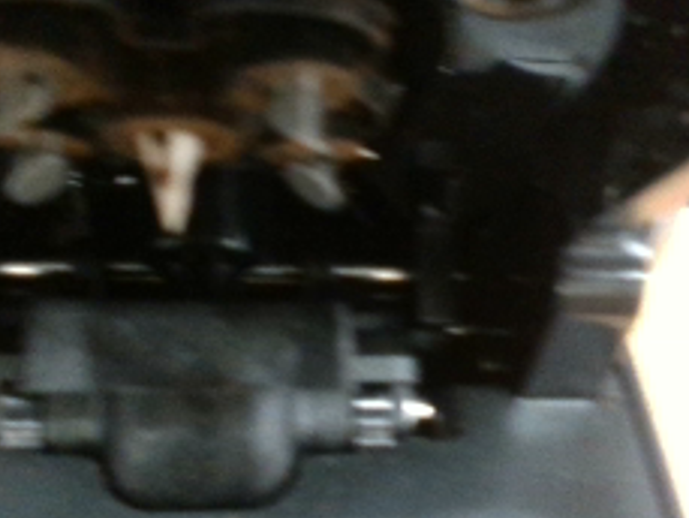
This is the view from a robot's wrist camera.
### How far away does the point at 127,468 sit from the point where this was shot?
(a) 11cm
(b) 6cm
a

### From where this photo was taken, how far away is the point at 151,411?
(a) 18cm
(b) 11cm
b

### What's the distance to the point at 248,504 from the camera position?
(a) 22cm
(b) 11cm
b

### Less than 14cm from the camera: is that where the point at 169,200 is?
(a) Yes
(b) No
a

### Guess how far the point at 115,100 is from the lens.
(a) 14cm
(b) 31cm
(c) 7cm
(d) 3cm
c

